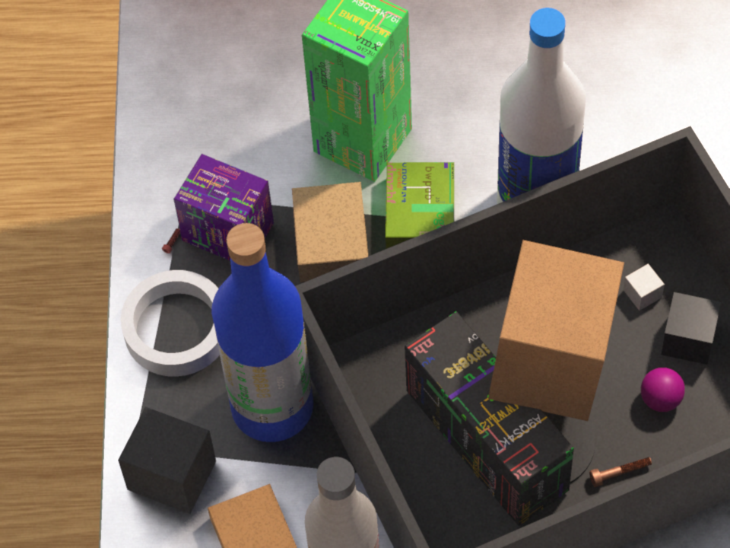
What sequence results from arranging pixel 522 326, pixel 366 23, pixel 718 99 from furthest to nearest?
pixel 718 99
pixel 366 23
pixel 522 326

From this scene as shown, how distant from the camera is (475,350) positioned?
6.474ft

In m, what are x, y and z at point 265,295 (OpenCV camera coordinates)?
(-0.082, 0.018, 1.855)

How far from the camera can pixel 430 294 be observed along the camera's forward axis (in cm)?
209.1

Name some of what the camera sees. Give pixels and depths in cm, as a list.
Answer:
- box (417, 199): 213.3 cm
- bolt (171, 241): 214.5 cm

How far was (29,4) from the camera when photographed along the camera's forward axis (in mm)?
3059

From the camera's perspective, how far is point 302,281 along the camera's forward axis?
2.125 metres

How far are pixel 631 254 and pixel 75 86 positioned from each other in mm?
1100

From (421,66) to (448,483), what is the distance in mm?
456

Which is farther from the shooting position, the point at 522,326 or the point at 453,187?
the point at 453,187

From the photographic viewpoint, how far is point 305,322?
1.971 m

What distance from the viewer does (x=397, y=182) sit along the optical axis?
7.031ft

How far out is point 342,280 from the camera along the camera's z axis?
6.549 ft

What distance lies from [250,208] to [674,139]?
394 millimetres

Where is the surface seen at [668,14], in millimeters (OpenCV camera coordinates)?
(306, -261, 2263)

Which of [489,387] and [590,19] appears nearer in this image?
[489,387]

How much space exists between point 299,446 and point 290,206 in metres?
0.255

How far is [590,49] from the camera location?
2246 millimetres
